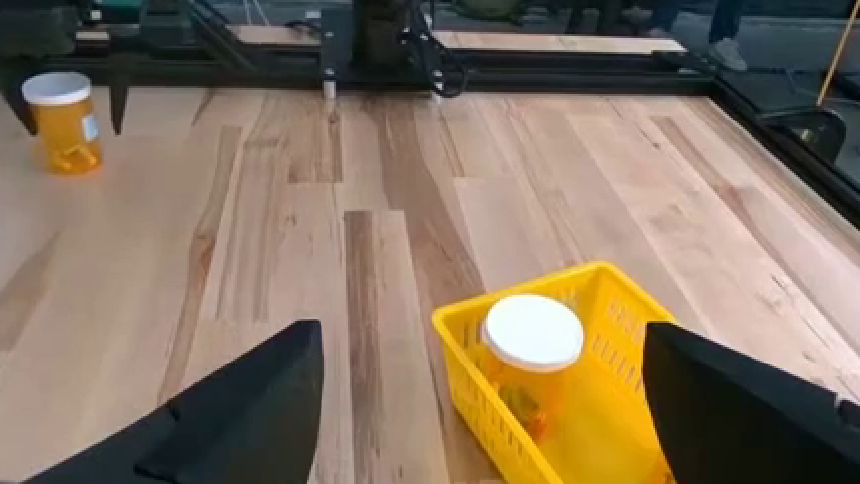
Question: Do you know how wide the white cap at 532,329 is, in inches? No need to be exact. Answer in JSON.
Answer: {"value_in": 2}

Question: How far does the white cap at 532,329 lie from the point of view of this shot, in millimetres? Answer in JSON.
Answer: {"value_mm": 292}

